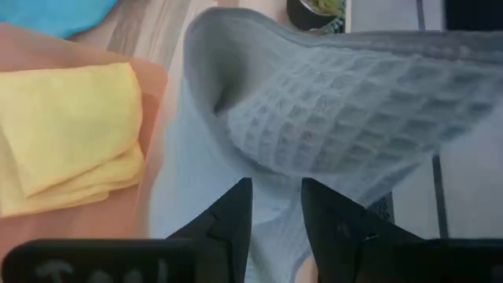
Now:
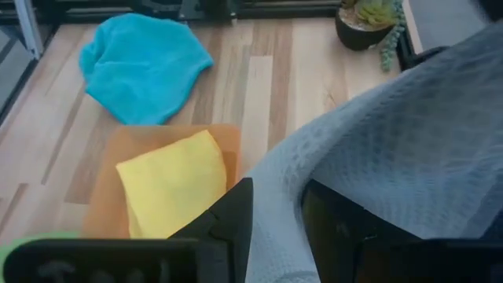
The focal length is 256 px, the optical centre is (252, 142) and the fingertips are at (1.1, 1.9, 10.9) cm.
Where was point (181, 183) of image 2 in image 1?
[81, 117]
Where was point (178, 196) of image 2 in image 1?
[76, 132]
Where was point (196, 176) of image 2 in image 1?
[105, 114]
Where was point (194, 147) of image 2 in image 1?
[108, 79]
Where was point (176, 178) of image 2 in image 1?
[76, 109]
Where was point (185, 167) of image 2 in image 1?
[92, 99]
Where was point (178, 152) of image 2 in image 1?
[85, 80]
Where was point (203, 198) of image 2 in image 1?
[110, 142]
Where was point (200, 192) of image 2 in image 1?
[106, 133]
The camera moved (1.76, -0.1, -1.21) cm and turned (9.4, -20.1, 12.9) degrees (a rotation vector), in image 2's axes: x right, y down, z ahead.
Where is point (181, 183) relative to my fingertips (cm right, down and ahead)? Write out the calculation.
In image 1: (81, 117)
Lens distortion: small
With the camera's turn undone = (81, 117) rotated by (-9.4, 20.1, -12.9) degrees = (192, 184)
Disparity in x = 192 - 181 = 11 px
Pixels from centre = 192 - 252 = -60 px
Depth = (focal length * move right - pixels from centre * move ahead) / disparity = (256 * 1.76 - (-60) * (-1.21)) / 11 = (450.56 - 72.6) / 11 = 377.96 / 11 = 34.4 cm
Right of the camera ~ -9.7 cm
Down from the camera ~ 5.5 cm
Offset = (right, down, depth) - fingertips = (-9.7, 5.5, 34.4) - (1.1, 1.9, 10.9) = (-10.8, 3.6, 23.5) cm
Between the fingers? no
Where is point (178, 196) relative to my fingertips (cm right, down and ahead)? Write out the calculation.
In image 1: (76, 132)
Lens distortion: small, but there's too little parallax to triangulate reliably
Depth ~ 33.6 cm
Right of the camera = (x - centre x) * depth / focal length = (178 - 252) * 33.6 / 256 = -9.7 cm
Down from the camera = (y - centre y) * depth / focal length = (196 - 142) * 33.6 / 256 = 7.1 cm
Offset = (right, down, depth) - fingertips = (-9.7, 7.1, 33.6) - (1.1, 1.9, 10.9) = (-10.8, 5.2, 22.7) cm
Between the fingers? no
